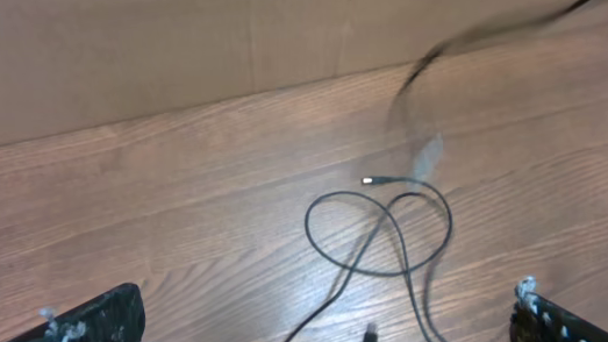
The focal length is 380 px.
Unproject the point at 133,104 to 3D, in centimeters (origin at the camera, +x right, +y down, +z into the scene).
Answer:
(-25.9, -10.2, 59.6)

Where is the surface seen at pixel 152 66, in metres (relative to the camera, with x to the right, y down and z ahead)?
(-0.209, -0.145, 0.541)

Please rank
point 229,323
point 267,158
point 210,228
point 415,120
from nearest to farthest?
1. point 229,323
2. point 210,228
3. point 267,158
4. point 415,120

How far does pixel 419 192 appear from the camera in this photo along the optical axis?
23.38 inches

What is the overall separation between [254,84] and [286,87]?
0.059 m

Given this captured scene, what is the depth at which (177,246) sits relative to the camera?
0.543 metres

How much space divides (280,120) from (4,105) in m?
0.376

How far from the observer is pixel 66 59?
495 mm

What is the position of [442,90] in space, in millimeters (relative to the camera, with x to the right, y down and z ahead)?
(256, -150, 682)

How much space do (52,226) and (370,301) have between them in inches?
17.88

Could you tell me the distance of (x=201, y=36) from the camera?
51.9 cm

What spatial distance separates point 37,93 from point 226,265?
1.118ft

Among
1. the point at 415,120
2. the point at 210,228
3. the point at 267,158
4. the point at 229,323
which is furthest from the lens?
the point at 415,120

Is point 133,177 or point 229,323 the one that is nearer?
point 229,323

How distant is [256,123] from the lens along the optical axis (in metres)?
0.632

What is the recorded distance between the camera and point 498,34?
0.705 meters

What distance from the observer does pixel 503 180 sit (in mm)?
610

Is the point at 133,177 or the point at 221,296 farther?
the point at 133,177

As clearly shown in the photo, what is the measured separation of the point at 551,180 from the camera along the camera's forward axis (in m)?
0.614

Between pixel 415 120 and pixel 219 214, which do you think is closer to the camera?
pixel 219 214

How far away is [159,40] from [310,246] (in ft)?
1.130

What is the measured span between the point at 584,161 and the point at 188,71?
2.245ft

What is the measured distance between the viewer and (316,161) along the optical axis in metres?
0.609
